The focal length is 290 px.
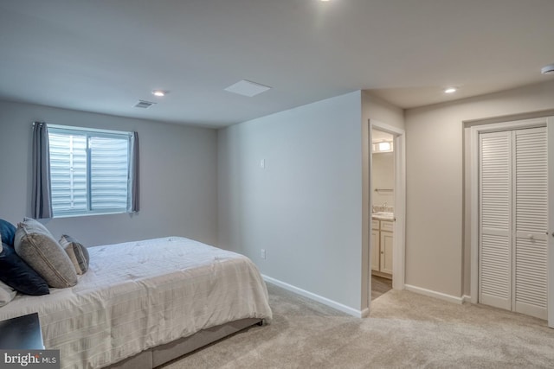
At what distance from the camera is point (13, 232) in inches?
94.4

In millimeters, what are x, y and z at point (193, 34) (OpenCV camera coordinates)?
(-543, -979, 1903)

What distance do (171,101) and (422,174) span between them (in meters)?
3.25

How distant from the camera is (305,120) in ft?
12.0

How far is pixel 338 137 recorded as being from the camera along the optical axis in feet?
10.8

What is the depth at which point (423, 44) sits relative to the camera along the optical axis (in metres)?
2.05

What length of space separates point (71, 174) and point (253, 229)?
2639mm

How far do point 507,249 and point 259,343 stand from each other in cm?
287

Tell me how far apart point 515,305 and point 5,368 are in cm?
419

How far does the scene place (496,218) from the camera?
10.9 ft

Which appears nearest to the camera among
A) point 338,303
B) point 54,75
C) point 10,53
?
point 10,53

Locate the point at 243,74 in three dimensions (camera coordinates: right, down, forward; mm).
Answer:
(-301, -993, 2645)

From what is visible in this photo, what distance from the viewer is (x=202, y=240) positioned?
518 cm

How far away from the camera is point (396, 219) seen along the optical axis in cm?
392

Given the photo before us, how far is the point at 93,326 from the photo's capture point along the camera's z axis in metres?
1.93

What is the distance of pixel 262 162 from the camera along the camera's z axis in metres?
4.34

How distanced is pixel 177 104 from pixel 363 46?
2.45 meters

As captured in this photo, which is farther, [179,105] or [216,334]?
[179,105]

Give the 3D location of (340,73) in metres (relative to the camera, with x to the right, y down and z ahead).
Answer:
(0.56, -0.99, 2.59)

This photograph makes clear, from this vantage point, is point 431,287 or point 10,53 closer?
point 10,53

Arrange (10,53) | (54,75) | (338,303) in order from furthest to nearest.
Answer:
(338,303) → (54,75) → (10,53)

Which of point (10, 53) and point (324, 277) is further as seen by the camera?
point (324, 277)

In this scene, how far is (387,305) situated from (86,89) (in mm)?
4031
